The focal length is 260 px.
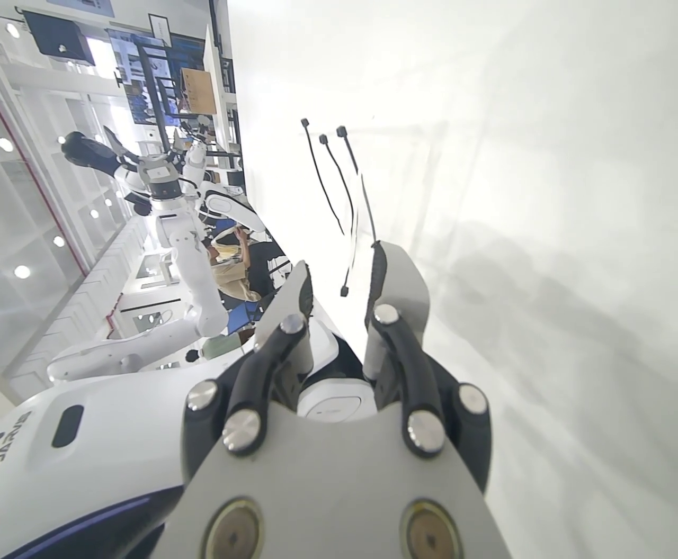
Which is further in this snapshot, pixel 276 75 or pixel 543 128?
pixel 276 75

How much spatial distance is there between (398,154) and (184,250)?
63.6cm

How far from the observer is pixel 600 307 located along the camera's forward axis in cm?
8.4

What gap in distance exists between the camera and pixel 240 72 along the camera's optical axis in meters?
0.542

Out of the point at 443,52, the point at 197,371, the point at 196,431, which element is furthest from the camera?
the point at 197,371

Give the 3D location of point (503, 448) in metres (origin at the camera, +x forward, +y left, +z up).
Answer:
(0.122, -0.083, -0.093)

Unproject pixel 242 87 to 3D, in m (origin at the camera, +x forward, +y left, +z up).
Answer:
(0.540, 0.227, 0.410)

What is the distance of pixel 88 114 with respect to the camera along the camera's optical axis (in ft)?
13.295

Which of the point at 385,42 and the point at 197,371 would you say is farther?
the point at 197,371

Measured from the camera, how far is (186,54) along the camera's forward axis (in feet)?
9.774

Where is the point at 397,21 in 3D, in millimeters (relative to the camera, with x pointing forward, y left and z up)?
(139, -32, 142)

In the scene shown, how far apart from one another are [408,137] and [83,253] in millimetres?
6733

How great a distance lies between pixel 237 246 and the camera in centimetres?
272.5

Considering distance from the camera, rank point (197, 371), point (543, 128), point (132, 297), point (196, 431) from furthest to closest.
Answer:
point (132, 297), point (197, 371), point (543, 128), point (196, 431)

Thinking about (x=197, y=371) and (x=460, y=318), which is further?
(x=197, y=371)

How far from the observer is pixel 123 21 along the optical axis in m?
3.250

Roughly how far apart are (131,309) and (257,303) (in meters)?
4.793

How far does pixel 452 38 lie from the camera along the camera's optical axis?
11.3 cm

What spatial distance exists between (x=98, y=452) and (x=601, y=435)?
556 millimetres

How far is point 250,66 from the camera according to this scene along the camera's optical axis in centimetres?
45.0

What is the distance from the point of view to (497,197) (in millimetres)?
108

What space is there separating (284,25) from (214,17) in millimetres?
4912
